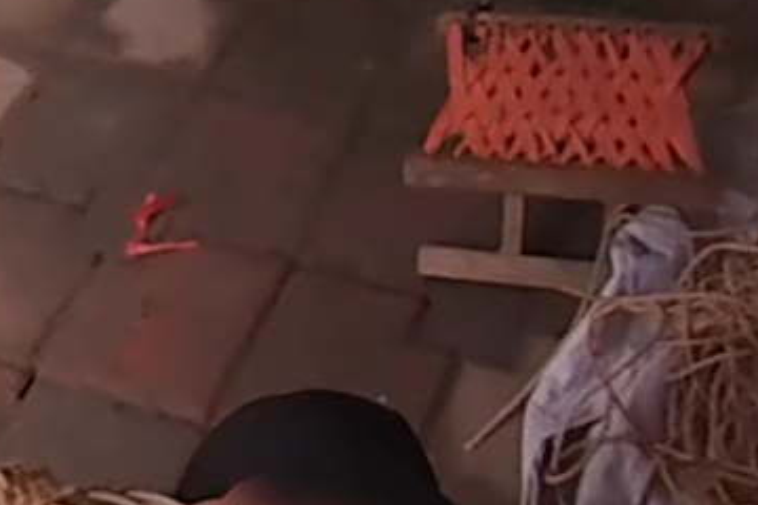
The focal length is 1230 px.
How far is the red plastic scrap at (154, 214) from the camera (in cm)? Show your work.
Opposite edges: (125, 244), (199, 244)
Real span ≈ 8.1 cm
Span in the image = 199 − 125 = 74 px
Distance from the camera = focal length × real span / span in the image = 1230 × 8.1 / 74 = 134.6 cm
